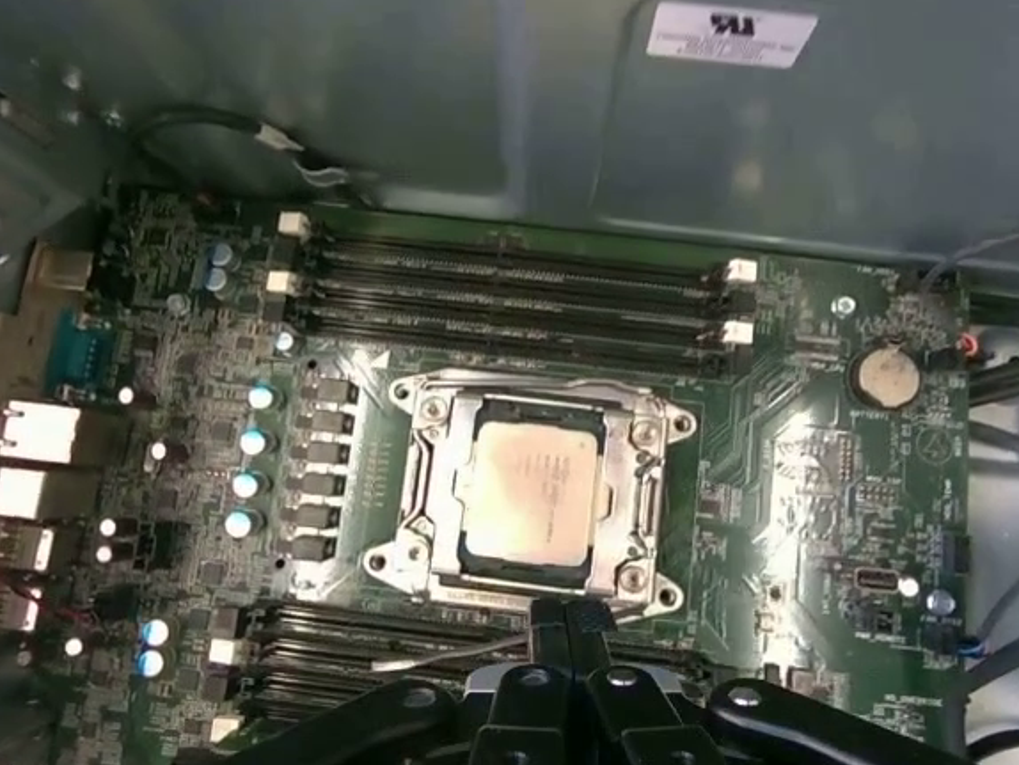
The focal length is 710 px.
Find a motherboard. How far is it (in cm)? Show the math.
Pixel: (389, 428)
Opposite edges: (73, 483), (964, 508)
Span in pixels = √((964 - 73)² + (508 - 483)²) = 891 px
True span ≈ 29.6 cm
Distance from the camera = focal length × true span / span in pixels = 710 × 29.6 / 891 = 23.6 cm
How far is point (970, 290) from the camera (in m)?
0.26
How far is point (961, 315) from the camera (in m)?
0.24
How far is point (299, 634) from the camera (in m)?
0.23
